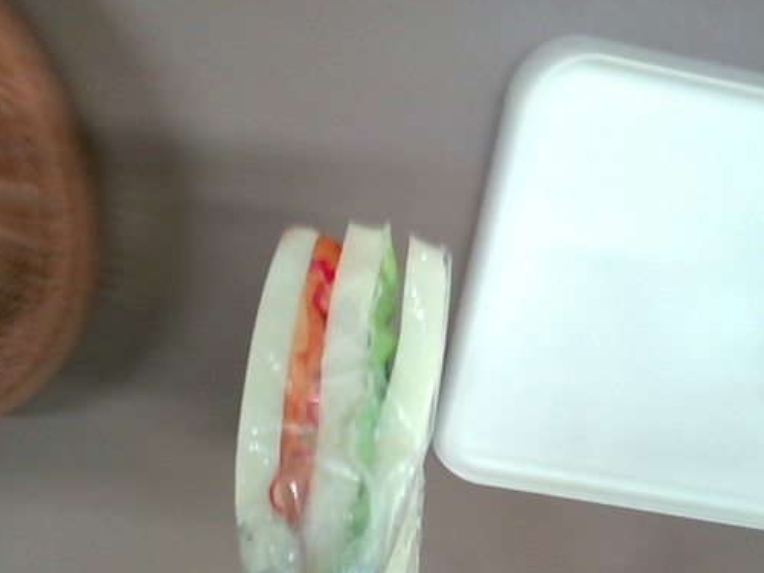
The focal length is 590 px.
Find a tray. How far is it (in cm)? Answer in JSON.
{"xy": [648, 297], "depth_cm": 35.9}
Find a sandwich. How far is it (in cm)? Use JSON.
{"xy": [336, 427], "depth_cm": 13.3}
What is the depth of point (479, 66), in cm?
31.4
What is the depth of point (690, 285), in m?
0.356
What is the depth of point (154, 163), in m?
0.335
